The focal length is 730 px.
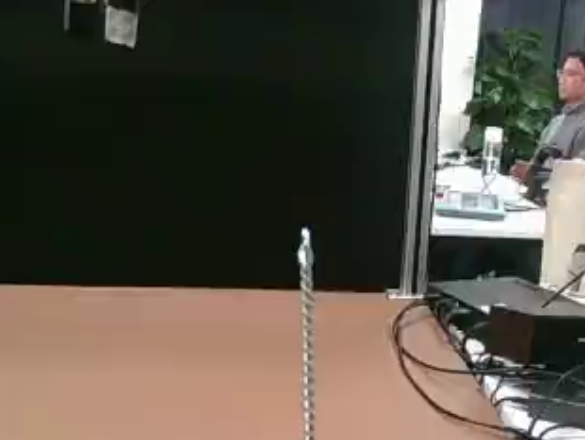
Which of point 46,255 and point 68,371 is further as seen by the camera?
point 46,255

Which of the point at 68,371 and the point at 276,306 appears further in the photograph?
the point at 276,306

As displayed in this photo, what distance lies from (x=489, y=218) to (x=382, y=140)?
93.6cm

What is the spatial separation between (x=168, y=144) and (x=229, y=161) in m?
0.11

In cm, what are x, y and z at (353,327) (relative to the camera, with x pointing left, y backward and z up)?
(-10.0, -117.2, -17.4)

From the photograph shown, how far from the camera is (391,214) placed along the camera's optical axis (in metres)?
1.33

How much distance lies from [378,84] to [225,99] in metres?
0.27

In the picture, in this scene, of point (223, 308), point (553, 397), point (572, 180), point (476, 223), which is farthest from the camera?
point (476, 223)

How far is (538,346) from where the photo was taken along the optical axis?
0.97 metres

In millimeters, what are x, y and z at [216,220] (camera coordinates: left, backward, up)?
(134, -1326, -1)

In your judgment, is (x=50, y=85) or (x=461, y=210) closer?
(x=50, y=85)

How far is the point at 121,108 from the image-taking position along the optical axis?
1.28 meters

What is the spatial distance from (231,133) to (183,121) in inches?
3.24

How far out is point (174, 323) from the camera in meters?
1.16

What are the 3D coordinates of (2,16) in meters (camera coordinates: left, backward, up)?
(0.469, -1.250, 0.331)

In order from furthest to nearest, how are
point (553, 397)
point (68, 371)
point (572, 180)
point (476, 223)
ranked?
point (476, 223), point (572, 180), point (68, 371), point (553, 397)

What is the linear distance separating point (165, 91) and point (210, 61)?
3.66 inches

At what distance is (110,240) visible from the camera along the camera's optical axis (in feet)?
4.36

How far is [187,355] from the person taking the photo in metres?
1.04

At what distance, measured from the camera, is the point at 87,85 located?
1.27m

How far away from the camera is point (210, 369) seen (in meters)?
0.99

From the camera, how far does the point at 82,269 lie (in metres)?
1.34

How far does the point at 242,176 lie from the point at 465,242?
900mm
